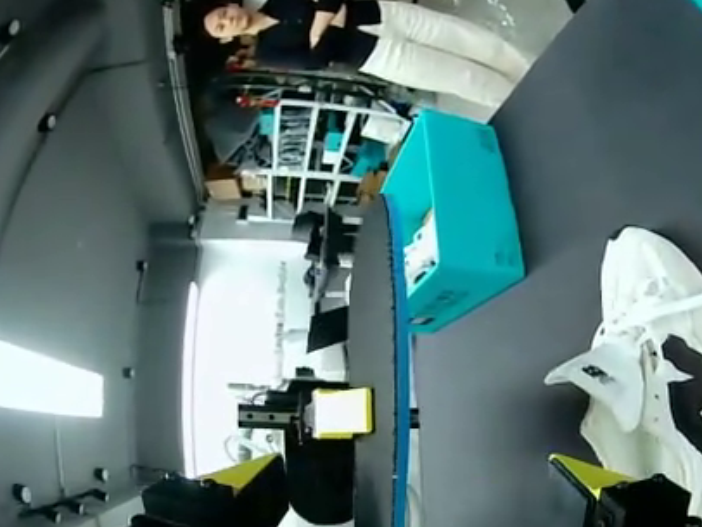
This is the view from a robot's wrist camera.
The range offset of the surface at <360, 142> beyond the shoe at <652, 370> is 378.7 cm.
The depth of the surface at <609, 68> is 31.9 cm.
The depth of the surface at <597, 156> is 34.8 cm.
The surface at <476, 38> appears at a camera distance of 130.6 cm.
The distance between the lens and the surface at <531, 477> is 39.1 cm.
The actual distance between the surface at <360, 142> and the shoe at <652, 370> is close to 405.2 cm.
The picture puts the surface at <360, 118> at a depth of 354.6 cm.
